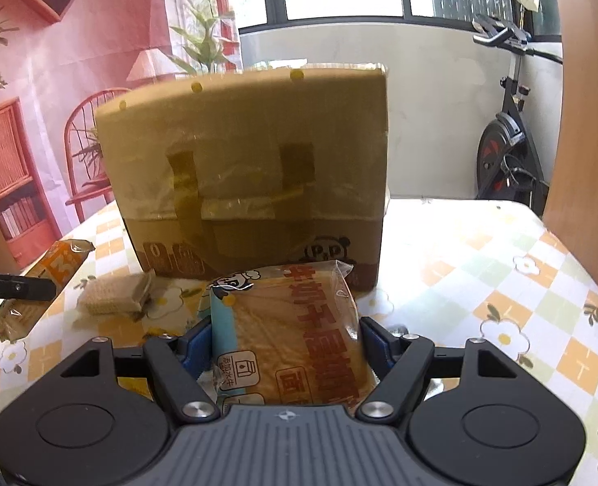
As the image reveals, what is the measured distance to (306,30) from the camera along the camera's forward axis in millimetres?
1303

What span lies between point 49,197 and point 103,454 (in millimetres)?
1114

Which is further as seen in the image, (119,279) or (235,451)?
(119,279)

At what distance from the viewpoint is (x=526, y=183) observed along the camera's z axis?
0.741 meters

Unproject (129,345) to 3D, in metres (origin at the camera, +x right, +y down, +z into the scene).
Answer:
(-0.171, 0.103, 0.263)

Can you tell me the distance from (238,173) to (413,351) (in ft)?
0.712

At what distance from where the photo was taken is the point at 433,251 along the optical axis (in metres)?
0.357

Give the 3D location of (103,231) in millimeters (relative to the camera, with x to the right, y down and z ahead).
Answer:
(-373, -24, 497)

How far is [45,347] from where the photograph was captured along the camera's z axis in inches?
9.87

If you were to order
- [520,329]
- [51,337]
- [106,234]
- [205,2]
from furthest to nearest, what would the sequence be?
[205,2], [106,234], [51,337], [520,329]

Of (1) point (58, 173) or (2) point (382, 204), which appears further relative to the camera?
(1) point (58, 173)

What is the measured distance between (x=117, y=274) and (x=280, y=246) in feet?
0.830

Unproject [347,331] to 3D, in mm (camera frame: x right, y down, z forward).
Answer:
(20, 37, 123)

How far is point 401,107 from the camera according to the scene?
1.421 metres

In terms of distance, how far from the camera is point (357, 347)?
11.9 centimetres

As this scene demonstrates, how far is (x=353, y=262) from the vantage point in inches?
11.46

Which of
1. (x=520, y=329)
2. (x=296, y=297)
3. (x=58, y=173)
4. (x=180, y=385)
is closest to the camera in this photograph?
(x=180, y=385)

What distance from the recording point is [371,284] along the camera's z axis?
0.994 ft

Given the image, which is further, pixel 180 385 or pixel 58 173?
pixel 58 173

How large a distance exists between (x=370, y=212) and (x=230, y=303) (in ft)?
0.558

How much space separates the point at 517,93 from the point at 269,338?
135.6 cm

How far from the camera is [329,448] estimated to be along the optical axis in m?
0.046

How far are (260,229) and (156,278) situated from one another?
0.567ft
